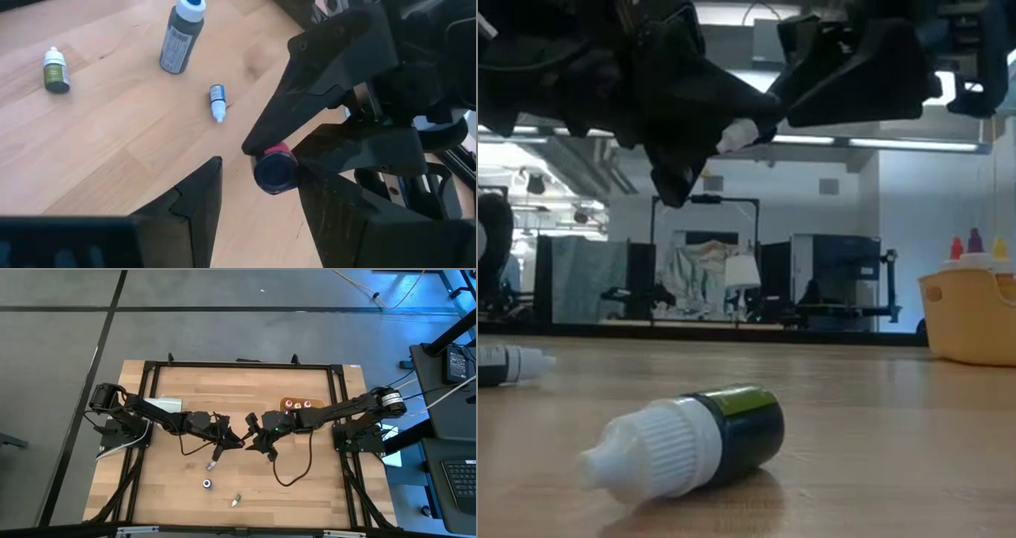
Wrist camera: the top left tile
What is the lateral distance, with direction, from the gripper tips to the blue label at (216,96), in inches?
About 1.5in to the left.
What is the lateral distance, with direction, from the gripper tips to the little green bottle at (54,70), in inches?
About 7.3in to the left.
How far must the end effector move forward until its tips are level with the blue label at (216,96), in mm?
200mm.
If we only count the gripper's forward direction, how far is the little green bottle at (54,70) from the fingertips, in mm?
About 138mm along the axis.
